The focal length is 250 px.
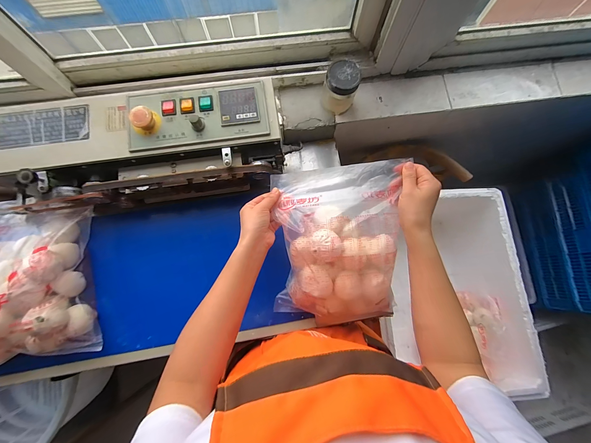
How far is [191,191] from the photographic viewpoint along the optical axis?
530 mm

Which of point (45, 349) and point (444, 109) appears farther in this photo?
point (444, 109)

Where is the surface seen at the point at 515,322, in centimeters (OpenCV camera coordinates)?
(61.8, 28.3, 71.0)

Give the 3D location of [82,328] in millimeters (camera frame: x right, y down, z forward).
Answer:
(-374, 189, 444)

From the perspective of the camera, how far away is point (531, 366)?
2.218ft

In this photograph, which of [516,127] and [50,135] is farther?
[516,127]

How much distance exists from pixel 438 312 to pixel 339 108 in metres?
0.520

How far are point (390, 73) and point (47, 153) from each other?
2.582ft

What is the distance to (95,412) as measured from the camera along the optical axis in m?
0.763

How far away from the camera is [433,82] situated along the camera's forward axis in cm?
70.1

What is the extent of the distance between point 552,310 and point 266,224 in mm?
1444

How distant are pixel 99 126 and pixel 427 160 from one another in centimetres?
91.2

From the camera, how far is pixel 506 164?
119.8 centimetres

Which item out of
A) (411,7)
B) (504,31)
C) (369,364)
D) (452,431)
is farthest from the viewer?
(504,31)

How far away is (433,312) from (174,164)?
1.651 ft

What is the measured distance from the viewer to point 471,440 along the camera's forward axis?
0.212m

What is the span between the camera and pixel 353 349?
0.943ft

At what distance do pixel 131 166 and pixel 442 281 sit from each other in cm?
56.3

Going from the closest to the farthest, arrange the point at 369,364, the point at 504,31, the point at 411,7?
the point at 369,364, the point at 411,7, the point at 504,31

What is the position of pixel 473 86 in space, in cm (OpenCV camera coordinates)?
(49.3, -37.4, 70.1)

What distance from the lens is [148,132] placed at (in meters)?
0.448

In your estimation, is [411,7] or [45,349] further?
[411,7]

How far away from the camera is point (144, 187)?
460 millimetres
